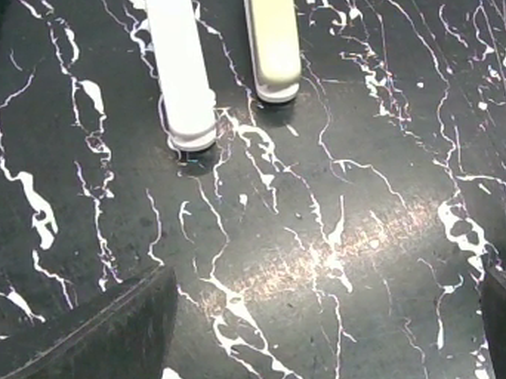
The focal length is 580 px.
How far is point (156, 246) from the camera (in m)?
0.362
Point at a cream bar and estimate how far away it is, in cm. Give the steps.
Location: (270, 33)
Opposite edges: (246, 20), (294, 14)
Apparent size = √((294 - 246)² + (20 - 14)²) = 48 px
Actual size ≈ 3.2 cm
Distance = focal length × actual size / apparent size = 580 × 3.2 / 48 = 38.7 cm
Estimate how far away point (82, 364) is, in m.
0.096
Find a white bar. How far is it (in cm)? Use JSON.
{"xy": [179, 59], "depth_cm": 35.1}
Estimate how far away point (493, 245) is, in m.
0.398
